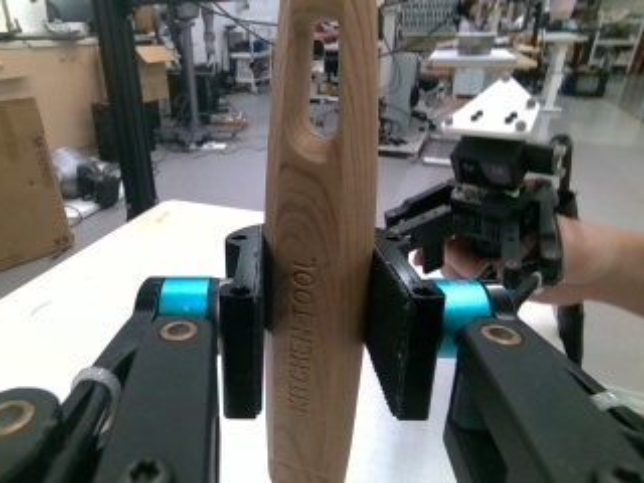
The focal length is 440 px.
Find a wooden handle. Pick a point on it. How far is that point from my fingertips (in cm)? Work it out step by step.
Where the fingertips would meet: at (307, 270), depth ≈ 11.4 cm
Wooden handle: at (320, 172), depth ≈ 8.4 cm
Forward = object depth − fingertip depth = 8.4 − 11.4 = -3.0 cm
Right of the fingertips ≈ 0.0 cm
Down from the fingertips ≈ -2.1 cm
Straight-line distance = √(forward² + right² + down²) = √((-3.0)² + 0.0² + (-2.1)²) = 3.7 cm
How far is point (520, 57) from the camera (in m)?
2.789
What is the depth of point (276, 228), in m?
0.090
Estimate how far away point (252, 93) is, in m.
5.211
